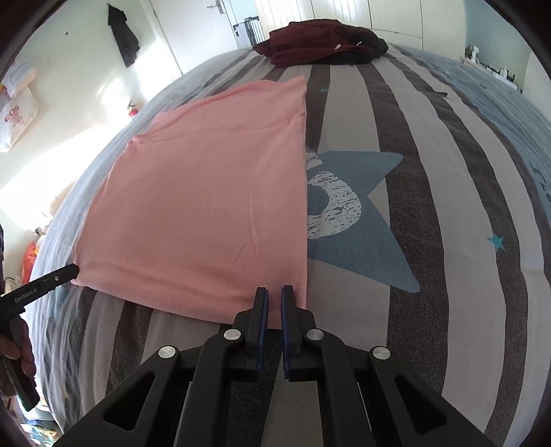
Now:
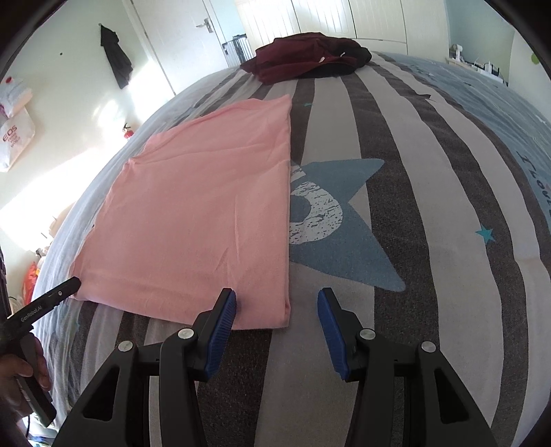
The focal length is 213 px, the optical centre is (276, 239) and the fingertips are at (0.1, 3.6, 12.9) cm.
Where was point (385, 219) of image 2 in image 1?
[404, 218]
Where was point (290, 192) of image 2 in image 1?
[307, 181]
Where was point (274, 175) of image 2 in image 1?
[290, 160]
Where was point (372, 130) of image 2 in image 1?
[390, 123]
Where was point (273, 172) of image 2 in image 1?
[289, 157]
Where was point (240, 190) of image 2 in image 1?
[254, 175]
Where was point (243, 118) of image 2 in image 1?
[256, 100]
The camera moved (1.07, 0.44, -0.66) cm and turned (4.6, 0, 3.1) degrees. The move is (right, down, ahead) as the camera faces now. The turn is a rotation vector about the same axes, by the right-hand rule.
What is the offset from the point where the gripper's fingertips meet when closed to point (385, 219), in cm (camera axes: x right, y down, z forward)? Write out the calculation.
In image 1: (404, 218)
Lens distortion: too large to triangulate
Depth by eye ≈ 13.6 cm
Right of the camera ≈ 7.8 cm
Down from the camera ≈ -1.4 cm
Offset = (right, down, depth) - fingertips = (7.8, -1.4, 13.6) - (0.1, 3.6, 12.9) = (7.7, -5.0, 0.7) cm
Would closing now pinch that exact spot? no
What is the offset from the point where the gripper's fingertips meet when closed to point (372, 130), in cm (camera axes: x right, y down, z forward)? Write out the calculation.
In image 1: (390, 123)
Lens distortion: too large to triangulate
Depth by eye ≈ 20.6 cm
Right of the camera ≈ 11.2 cm
Down from the camera ≈ -12.7 cm
Offset = (right, down, depth) - fingertips = (11.2, -12.7, 20.6) - (0.1, 3.6, 12.9) = (11.1, -16.3, 7.7) cm
Would closing now pinch that exact spot? no
